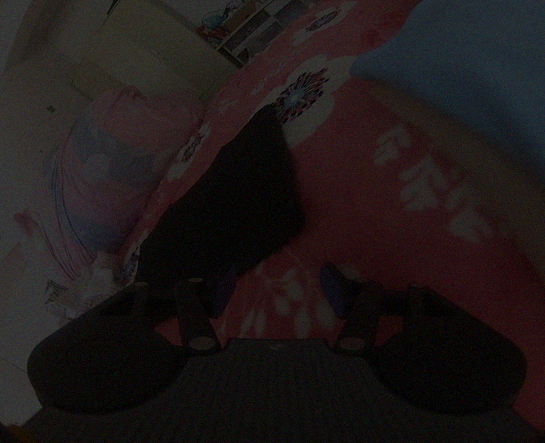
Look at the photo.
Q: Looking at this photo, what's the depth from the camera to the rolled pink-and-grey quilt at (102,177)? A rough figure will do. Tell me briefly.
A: Close to 721 millimetres.
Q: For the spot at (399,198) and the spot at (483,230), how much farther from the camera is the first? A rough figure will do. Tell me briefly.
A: Roughly 51 millimetres.
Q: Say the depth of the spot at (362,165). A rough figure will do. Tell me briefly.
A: Somewhere near 184 millimetres.
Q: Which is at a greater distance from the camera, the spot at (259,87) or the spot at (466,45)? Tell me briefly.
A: The spot at (259,87), I'd say.
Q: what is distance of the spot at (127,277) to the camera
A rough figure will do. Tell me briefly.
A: Roughly 588 millimetres from the viewpoint.
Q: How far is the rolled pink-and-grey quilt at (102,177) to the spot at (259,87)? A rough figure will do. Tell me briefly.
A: Just about 611 millimetres.
